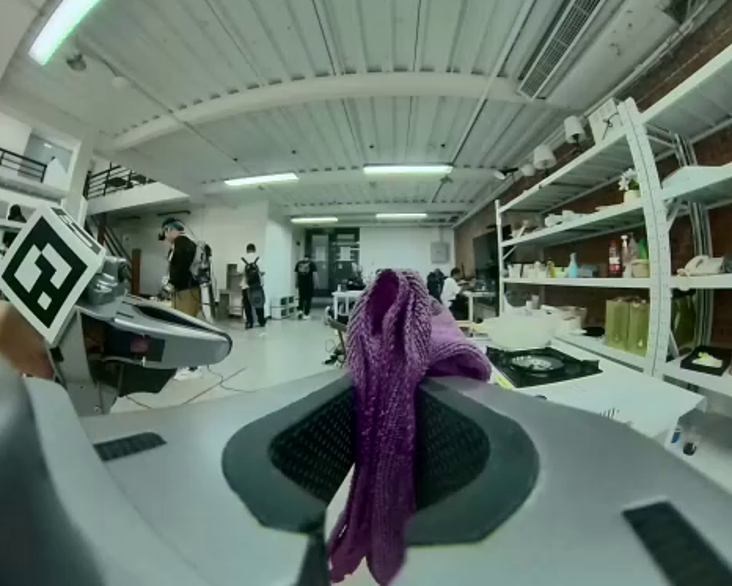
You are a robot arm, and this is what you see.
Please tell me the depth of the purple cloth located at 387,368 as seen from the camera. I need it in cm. 9.3
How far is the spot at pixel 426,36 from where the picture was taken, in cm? 114.7
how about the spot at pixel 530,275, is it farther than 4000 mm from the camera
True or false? false
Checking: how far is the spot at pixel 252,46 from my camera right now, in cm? 122.5
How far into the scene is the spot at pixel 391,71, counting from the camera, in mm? 1540
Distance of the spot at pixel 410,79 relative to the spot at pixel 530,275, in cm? 215.5
